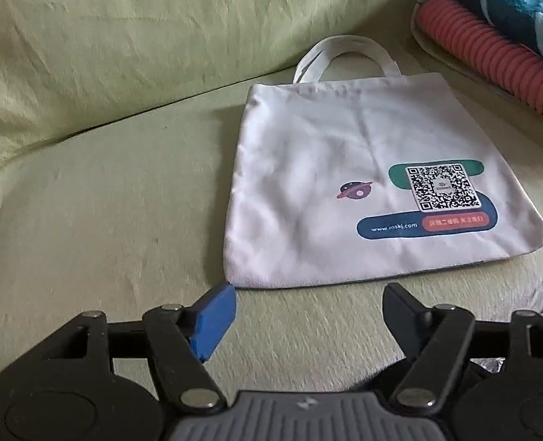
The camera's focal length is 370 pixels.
Taking depth into account, pixel (x=519, y=92) and pixel (x=152, y=174) are 59.4cm apart.
In camera coordinates, pixel (x=275, y=49) has a depth of 65.2cm.
In this photo, of pixel (x=261, y=179) and pixel (x=152, y=174), the one closer to the camera is pixel (x=261, y=179).
